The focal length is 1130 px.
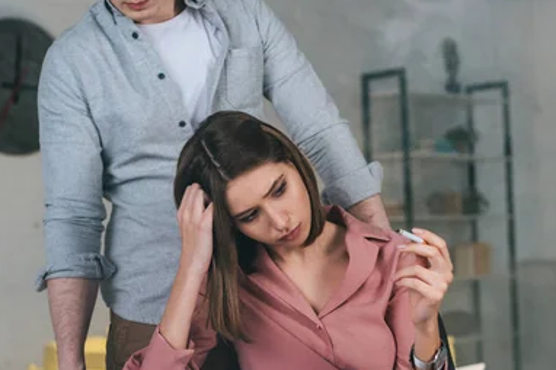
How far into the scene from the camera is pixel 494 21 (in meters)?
5.88

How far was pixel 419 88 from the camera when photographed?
615 centimetres

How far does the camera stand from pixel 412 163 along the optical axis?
6113 millimetres

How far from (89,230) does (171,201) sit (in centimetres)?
16

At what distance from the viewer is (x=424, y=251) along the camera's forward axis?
1.52m

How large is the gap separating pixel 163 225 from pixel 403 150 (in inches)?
160

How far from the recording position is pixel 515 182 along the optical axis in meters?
5.78

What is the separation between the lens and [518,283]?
230 inches

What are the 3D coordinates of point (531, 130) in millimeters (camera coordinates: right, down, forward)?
(1289, -277, 5685)

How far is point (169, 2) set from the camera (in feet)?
7.03

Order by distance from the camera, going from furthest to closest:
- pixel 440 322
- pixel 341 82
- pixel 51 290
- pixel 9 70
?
pixel 341 82, pixel 9 70, pixel 51 290, pixel 440 322

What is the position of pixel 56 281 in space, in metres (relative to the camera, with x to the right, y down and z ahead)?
(-0.40, 0.17, 2.04)

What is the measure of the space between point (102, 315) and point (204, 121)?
369 centimetres

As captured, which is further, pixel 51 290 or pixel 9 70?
pixel 9 70

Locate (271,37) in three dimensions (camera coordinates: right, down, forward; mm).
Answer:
(-13, -291, 2234)

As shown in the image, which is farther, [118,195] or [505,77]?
[505,77]

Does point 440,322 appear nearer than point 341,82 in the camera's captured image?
Yes

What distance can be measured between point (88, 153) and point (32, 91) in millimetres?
3307

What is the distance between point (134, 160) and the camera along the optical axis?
2.14m

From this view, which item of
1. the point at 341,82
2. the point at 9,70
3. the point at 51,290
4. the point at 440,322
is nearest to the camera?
the point at 440,322

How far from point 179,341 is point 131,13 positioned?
62 cm

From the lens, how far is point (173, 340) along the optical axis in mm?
1843

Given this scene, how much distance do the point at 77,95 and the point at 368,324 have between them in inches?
27.4
